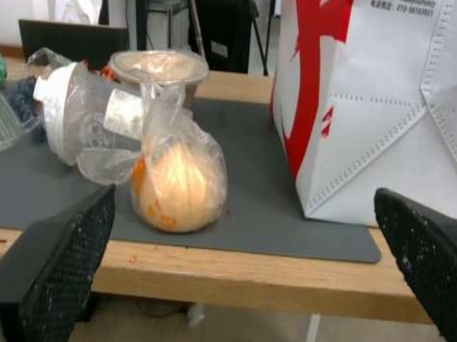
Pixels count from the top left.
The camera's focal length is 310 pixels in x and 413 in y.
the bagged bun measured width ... 0.08 metres
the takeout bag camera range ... 0.26 metres
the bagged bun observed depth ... 0.27 metres
